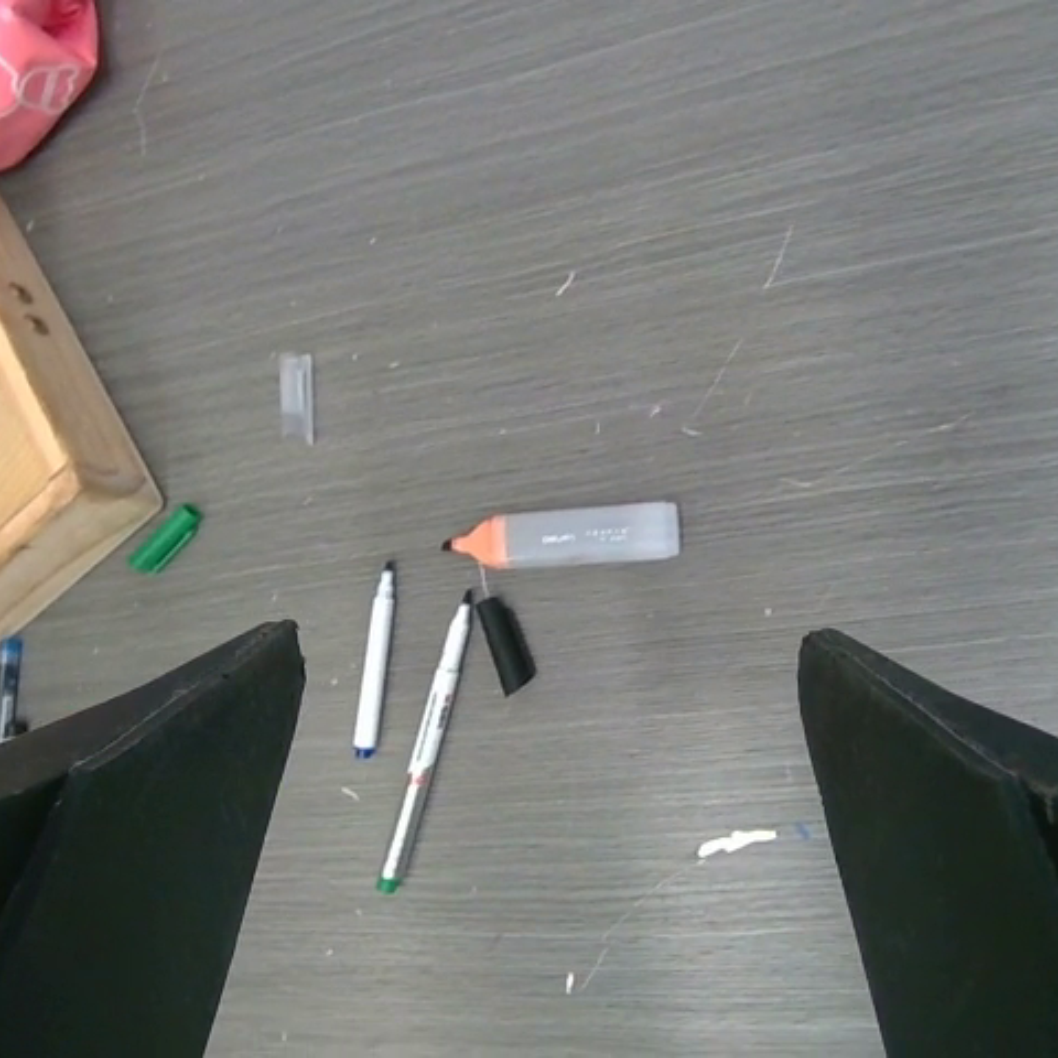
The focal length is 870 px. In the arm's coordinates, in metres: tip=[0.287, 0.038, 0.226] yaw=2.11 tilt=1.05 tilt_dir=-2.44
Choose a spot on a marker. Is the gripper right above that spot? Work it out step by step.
Marker: at (450, 662)
Going straight down, the gripper lands at: (698, 660)
Error right in the picture: about -0.106 m
Error up in the picture: about 0.000 m
Picture right, in the arm's axes = (cos(yaw), sin(yaw)) = (cos(2.11), sin(2.11)) = (-0.513, 0.858)
Picture up, in the arm's axes = (-sin(yaw), cos(yaw)) = (-0.858, -0.513)
Move = error right * picture right + error up * picture up = -0.106 * (-0.513, 0.858) + 0.000 * (-0.858, -0.513) = (0.054, -0.091) m
New position = tip + move = (0.287, 0.038) + (0.054, -0.091) = (0.341, -0.053) m
Length of the move = sqrt(0.054^2 + (-0.091)^2) = 0.106 m
Lined up (within 0.02 m)? 0.106 >= 0.02, so no
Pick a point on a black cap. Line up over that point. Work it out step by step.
Black cap: at (510, 651)
Going straight down, the gripper lands at: (698, 660)
Error right in the picture: about -0.079 m
Error up in the picture: about 0.005 m
Picture right, in the arm's axes = (cos(yaw), sin(yaw)) = (cos(2.11), sin(2.11)) = (-0.513, 0.858)
Picture up, in the arm's axes = (-sin(yaw), cos(yaw)) = (-0.858, -0.513)
Move = error right * picture right + error up * picture up = -0.079 * (-0.513, 0.858) + 0.005 * (-0.858, -0.513) = (0.036, -0.070) m
New position = tip + move = (0.287, 0.038) + (0.036, -0.070) = (0.323, -0.032) m
Length of the move = sqrt(0.036^2 + (-0.070)^2) = 0.079 m
Already lined up (within 0.02 m)? 0.079 >= 0.02, so no
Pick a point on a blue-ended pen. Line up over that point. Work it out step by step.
Blue-ended pen: at (9, 651)
Going straight down, the gripper lands at: (698, 660)
Error right in the picture: about -0.353 m
Error up in the picture: about 0.007 m
Picture right, in the arm's axes = (cos(yaw), sin(yaw)) = (cos(2.11), sin(2.11)) = (-0.513, 0.858)
Picture up, in the arm's axes = (-sin(yaw), cos(yaw)) = (-0.858, -0.513)
Move = error right * picture right + error up * picture up = -0.353 * (-0.513, 0.858) + 0.007 * (-0.858, -0.513) = (0.175, -0.306) m
New position = tip + move = (0.287, 0.038) + (0.175, -0.306) = (0.462, -0.268) m
Length of the move = sqrt(0.175^2 + (-0.306)^2) = 0.353 m
Already lined up (within 0.02 m)? 0.353 >= 0.02, so no
